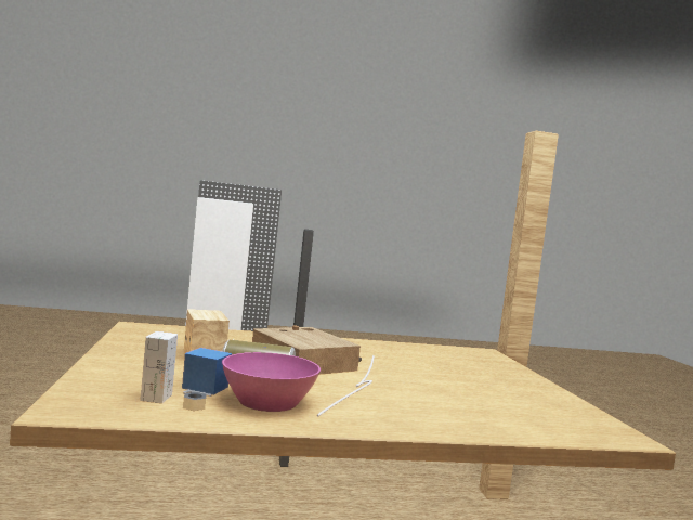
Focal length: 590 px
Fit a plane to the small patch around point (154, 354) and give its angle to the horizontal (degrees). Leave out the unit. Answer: 90
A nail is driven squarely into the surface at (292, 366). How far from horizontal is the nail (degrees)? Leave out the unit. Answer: 23
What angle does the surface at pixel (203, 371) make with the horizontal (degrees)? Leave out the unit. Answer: 90
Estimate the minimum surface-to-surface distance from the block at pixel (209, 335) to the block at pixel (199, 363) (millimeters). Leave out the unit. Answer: 108
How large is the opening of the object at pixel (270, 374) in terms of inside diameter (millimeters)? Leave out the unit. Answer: 149
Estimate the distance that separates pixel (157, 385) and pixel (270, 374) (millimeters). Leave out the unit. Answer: 195
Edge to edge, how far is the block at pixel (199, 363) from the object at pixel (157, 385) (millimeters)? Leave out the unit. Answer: 39
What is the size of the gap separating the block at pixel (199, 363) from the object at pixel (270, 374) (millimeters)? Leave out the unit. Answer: 9
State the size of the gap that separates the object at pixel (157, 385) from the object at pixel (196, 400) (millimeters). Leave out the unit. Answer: 29
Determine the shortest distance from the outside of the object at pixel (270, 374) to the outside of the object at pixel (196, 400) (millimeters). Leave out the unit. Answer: 37
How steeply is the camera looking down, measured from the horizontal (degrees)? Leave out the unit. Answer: 4
